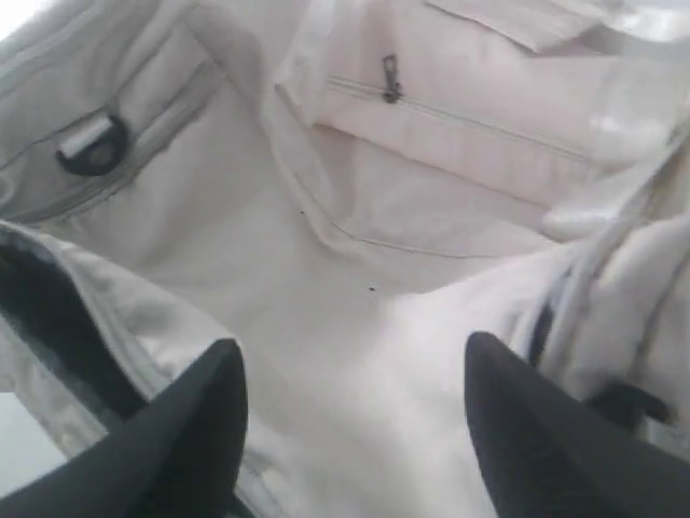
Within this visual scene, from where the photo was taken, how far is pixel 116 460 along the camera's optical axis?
0.074m

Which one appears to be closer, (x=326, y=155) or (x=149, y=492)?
(x=149, y=492)

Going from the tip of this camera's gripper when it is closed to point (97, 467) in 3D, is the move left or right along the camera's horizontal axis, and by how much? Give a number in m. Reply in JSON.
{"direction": "left", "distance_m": 0.035}

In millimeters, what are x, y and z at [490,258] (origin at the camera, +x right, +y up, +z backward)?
(86, -13, -312)

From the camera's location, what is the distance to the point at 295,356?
328 mm

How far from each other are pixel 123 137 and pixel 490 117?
0.239 metres

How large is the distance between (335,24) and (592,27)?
0.175 metres

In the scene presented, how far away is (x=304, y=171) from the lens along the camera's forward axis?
38.2cm

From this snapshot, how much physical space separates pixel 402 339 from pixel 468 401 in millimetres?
214

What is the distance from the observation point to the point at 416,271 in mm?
329

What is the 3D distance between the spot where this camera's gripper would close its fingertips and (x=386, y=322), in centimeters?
20.2

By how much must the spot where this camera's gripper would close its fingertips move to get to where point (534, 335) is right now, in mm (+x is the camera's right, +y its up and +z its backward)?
(62, 1, -59)

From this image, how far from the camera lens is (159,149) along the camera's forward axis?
0.373 m

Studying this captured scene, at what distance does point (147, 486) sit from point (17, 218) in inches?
13.26

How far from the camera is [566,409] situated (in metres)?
0.083

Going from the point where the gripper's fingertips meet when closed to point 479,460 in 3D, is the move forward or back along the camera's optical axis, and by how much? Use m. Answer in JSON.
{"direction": "back", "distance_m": 0.027}

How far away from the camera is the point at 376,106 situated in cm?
37.0

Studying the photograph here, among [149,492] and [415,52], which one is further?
[415,52]

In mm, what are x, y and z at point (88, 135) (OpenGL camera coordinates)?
(-165, 65, -347)

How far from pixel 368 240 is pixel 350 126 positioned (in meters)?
0.082

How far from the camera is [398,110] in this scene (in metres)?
0.361

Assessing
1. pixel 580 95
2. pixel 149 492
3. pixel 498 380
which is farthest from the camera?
pixel 580 95

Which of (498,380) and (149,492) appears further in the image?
(498,380)

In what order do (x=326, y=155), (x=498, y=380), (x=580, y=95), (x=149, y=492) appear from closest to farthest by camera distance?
(x=149, y=492) < (x=498, y=380) < (x=580, y=95) < (x=326, y=155)

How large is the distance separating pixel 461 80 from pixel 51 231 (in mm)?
286

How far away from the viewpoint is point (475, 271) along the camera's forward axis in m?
0.312

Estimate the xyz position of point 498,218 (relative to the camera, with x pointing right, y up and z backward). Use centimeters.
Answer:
(9.3, 1.1, -32.0)
